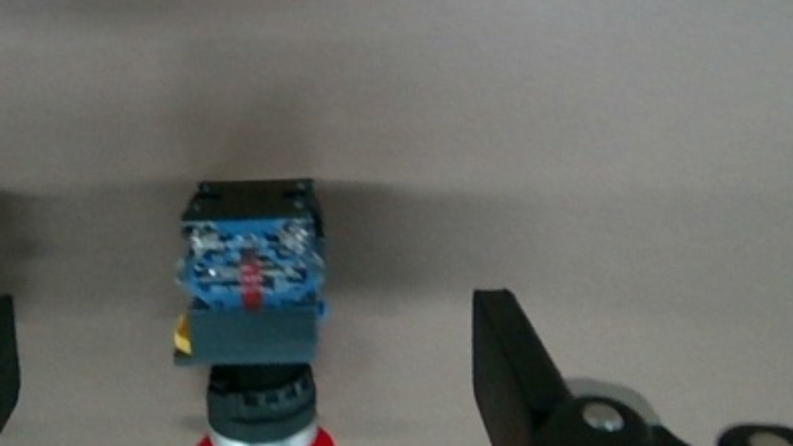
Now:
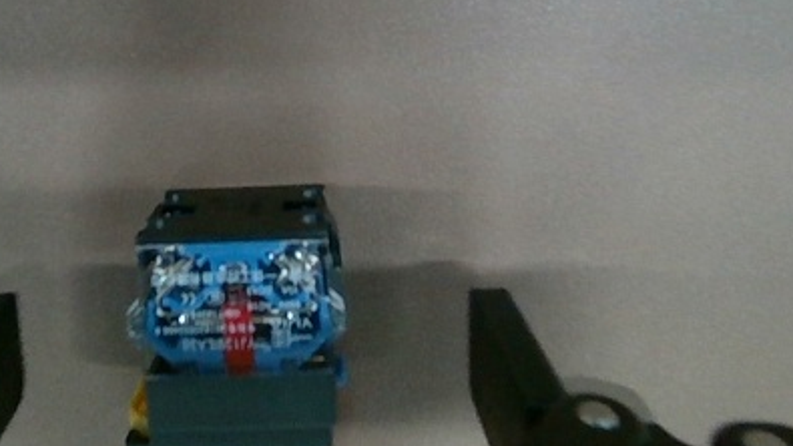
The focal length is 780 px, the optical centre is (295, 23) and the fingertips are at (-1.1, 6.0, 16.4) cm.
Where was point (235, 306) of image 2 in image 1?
[249, 264]
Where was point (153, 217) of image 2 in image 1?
[192, 203]
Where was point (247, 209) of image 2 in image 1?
[257, 197]
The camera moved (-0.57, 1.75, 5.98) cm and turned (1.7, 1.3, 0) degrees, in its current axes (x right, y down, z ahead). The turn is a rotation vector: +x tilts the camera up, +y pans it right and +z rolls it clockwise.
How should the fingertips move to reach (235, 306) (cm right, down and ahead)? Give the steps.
Same point in image 1: (249, 264)
Lens distortion: small, but the parallax is too slight for a reliable depth
Depth by eye ≈ 13.6 cm
Right of the camera = (x − centre x) × depth / focal length = (235 − 295) × 13.6 / 780 = -1.0 cm
Down from the camera = (y − centre y) × depth / focal length = (306 − 23) × 13.6 / 780 = 4.9 cm
Offset = (right, down, depth) − fingertips = (-1.0, 4.9, 13.6) − (-1.1, 6.0, 16.4) = (0.1, -1.1, -2.8) cm
Between the fingers? maybe
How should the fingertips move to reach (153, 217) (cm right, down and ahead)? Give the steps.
Same point in image 1: (192, 203)
Lens distortion: small
With the camera's turn undone = (192, 203) rotated by (-1.7, -1.3, 0) degrees = (173, 228)
Disparity in x = 173 − 153 = 20 px
Pixels from centre = 173 − 295 = -122 px
Depth = (focal length × move right − pixels from centre × move ahead) / disparity = (780 × (-0.57) − (-122) × 5.98) / 20 = (-444.6 − (-729.56)) / 20 = 284.96 / 20 = 14.2 cm
Right of the camera = (x − centre x) × depth / focal length = (153 − 295) × 14.2 / 780 = -2.6 cm
Down from the camera = (y − centre y) × depth / focal length = (217 − 23) × 14.2 / 780 = 3.5 cm
Offset = (right, down, depth) − fingertips = (-2.6, 3.5, 14.2) − (-1.1, 6.0, 16.4) = (-1.5, -2.5, -2.2) cm
Between the fingers? no
